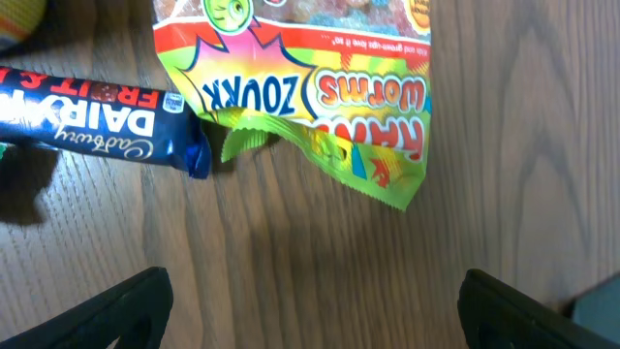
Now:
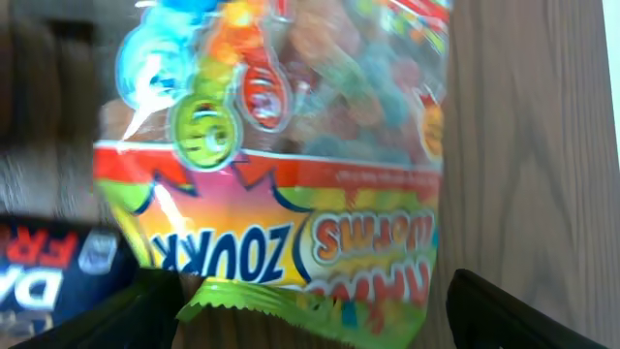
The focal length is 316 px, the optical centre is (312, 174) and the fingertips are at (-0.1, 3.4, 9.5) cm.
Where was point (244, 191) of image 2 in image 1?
[260, 49]
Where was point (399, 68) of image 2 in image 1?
out of view
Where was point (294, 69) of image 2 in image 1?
out of view
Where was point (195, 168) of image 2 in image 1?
[223, 32]
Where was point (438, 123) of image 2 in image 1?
[424, 0]
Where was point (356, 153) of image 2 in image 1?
[347, 25]
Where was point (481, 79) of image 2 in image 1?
out of view
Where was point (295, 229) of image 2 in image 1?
[302, 80]
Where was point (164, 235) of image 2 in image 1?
[209, 82]
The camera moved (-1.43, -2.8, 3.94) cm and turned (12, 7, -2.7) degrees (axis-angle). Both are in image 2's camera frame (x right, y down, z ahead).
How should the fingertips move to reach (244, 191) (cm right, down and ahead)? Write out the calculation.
In image 1: (260, 49)
Lens distortion: small
Corrected for the turn = (260, 49) rotated by (-12, -7, 2.7) degrees = (228, 115)
Disparity in y = 115 - 191 = -76 px
Pixels from centre = 115 - 174 = -59 px
Depth = (focal length * move down - pixels from centre * move ahead) / disparity = (316 * (-2.8) - (-59) * 3.94) / (-76) = (-884.8 - (-232.46)) / (-76) = -652.34 / (-76) = 8.6 cm
Right of the camera = (x - centre x) * depth / focal length = (244 - 312) * 8.6 / 316 = -1.9 cm
Down from the camera = (y - centre y) * depth / focal length = (191 - 174) * 8.6 / 316 = 0.5 cm
From the fingertips = (right, down, depth) - fingertips = (-1.9, 0.5, 8.6) - (-0.1, 3.4, 9.5) = (-1.8, -2.9, -0.9) cm
Between the fingers? no
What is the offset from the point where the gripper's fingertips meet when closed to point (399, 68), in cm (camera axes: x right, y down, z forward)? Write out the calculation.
In image 1: out of view, so can't triangulate
Estimated depth ≈ 12.3 cm
Right of the camera = (x - centre x) * depth / focal length = (399 - 312) * 12.3 / 316 = 3.4 cm
Down from the camera = (y - centre y) * depth / focal length = (68 - 174) * 12.3 / 316 = -4.1 cm
From the fingertips = (right, down, depth) - fingertips = (3.4, -4.1, 12.3) - (-0.1, 3.4, 9.5) = (3.5, -7.5, 2.8) cm
Between the fingers? no
